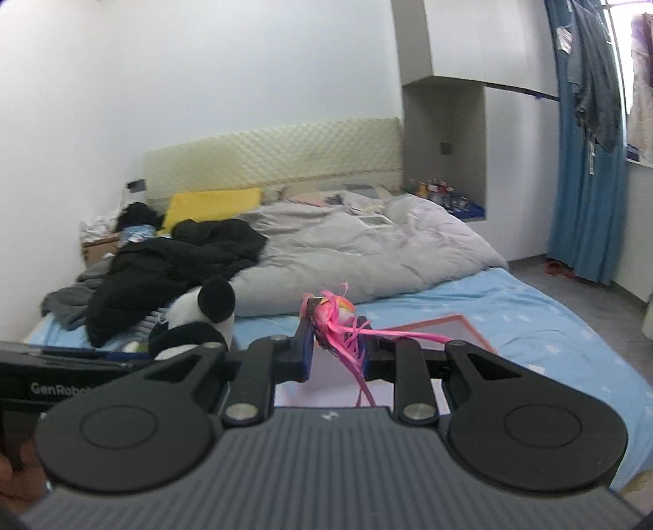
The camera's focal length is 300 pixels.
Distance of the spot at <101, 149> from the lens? 67 in.
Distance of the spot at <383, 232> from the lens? 43 in.
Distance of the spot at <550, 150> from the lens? 66 in.
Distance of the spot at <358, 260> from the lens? 33 in.
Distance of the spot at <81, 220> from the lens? 60 in.
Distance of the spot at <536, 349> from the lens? 21 in.
